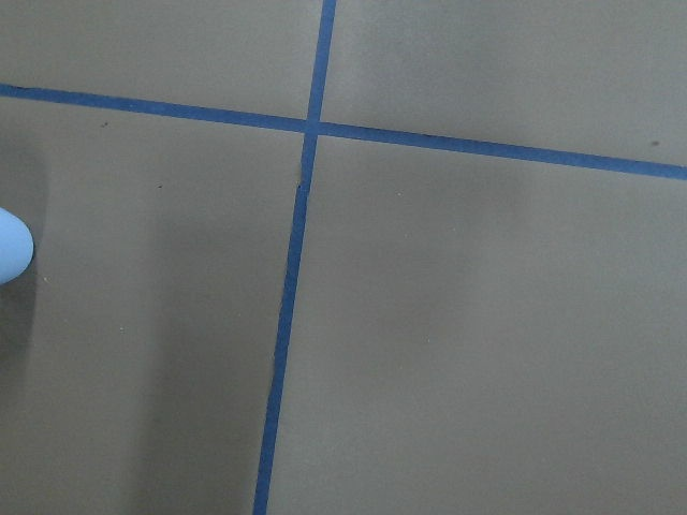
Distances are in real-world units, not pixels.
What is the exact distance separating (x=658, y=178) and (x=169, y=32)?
0.390 m

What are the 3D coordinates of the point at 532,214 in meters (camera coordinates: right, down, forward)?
(0.142, -0.032, 0.375)

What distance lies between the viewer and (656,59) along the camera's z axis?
37.7 cm

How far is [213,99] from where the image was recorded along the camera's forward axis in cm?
38.1

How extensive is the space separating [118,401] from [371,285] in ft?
0.691

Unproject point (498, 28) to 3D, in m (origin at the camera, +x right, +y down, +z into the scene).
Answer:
(0.118, -0.174, 0.379)

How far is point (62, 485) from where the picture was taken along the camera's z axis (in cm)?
37.4

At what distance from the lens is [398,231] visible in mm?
376

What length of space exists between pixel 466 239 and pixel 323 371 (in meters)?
0.147

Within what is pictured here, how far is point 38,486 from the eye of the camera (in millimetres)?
374

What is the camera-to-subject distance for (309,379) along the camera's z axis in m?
0.373

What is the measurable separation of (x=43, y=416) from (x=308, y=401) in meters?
0.202

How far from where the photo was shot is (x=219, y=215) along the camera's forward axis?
1.242 feet

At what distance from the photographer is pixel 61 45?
385mm

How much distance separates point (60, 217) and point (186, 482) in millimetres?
223

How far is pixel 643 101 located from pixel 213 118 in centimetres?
32.8

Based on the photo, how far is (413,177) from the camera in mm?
377

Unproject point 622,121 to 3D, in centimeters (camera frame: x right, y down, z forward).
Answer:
(21.0, -10.2, 37.6)
